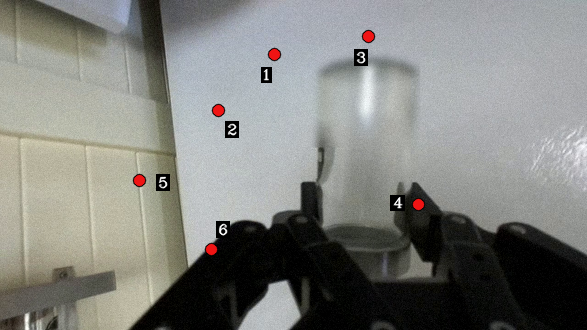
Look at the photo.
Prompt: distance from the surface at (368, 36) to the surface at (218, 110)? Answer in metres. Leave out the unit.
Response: 0.271

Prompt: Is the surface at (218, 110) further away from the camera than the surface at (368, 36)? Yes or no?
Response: yes

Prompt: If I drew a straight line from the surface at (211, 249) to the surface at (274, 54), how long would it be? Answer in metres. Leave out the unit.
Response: 0.445

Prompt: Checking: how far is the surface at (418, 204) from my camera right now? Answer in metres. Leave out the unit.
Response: 0.145

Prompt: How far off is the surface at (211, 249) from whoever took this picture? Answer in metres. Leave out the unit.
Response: 0.107

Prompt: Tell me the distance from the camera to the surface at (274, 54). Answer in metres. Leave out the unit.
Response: 0.506

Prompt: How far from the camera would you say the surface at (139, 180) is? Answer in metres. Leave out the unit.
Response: 0.574

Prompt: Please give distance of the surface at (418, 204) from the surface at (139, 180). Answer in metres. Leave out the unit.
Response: 0.535

